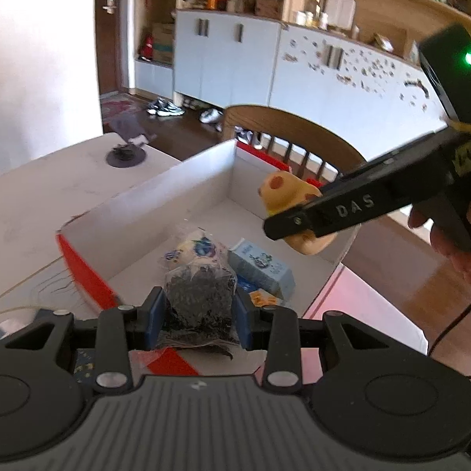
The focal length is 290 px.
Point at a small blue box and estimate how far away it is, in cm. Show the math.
Location: (249, 260)
Endpoints: (253, 283), (271, 255)
Size in pixels = sqrt((271 - 253)**2 + (283 - 255)**2) = 33 px
Actual size ~ 4.1 cm
Distance from the camera = focal length * actual size / size in pixels = 290 * 4.1 / 33 = 36.0 cm
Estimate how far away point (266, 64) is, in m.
1.80
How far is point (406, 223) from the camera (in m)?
1.62
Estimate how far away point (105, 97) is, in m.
2.88
